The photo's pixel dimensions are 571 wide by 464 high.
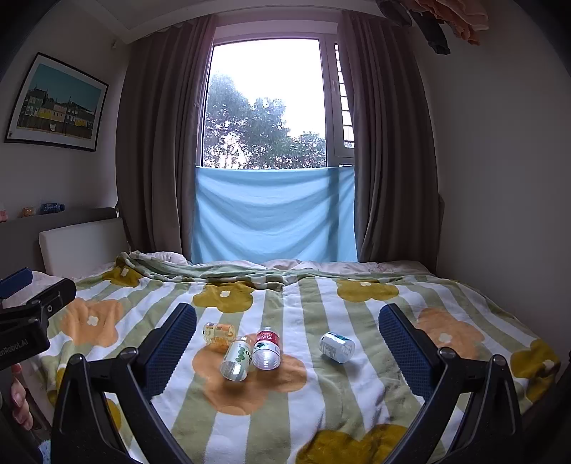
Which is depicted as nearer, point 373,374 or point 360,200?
point 373,374

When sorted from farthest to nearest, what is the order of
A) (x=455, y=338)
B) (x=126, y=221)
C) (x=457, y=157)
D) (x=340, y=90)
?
(x=340, y=90)
(x=126, y=221)
(x=457, y=157)
(x=455, y=338)

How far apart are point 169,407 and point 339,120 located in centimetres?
149.6

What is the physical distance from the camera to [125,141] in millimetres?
889

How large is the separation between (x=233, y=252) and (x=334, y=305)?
2.539 feet

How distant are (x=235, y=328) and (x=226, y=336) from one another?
0.089 metres

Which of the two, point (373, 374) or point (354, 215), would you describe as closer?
point (373, 374)

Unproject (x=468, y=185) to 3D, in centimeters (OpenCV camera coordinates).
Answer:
(90.3, -27.8, 77.1)

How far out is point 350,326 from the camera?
1.910 ft

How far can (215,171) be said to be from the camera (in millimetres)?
1186

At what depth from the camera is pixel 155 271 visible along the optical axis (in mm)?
863

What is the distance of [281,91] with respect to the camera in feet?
3.722

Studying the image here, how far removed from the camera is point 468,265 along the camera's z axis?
79.8 cm

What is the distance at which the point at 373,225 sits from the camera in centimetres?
113.1

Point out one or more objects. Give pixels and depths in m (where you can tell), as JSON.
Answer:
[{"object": "blue cloth", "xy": [274, 214], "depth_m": 1.277}, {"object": "green-and-white cup", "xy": [237, 357], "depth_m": 0.400}, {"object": "blue-and-white cup", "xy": [337, 347], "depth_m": 0.436}, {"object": "yellow cup", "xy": [219, 332], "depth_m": 0.502}, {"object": "headboard cushion", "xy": [82, 246]}, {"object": "flowered blanket", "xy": [321, 403], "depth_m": 0.320}]

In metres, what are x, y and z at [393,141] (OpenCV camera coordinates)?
(0.610, -0.566, 1.035)

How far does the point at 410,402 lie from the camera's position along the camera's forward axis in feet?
0.933

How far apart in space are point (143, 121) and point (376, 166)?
1.320 metres
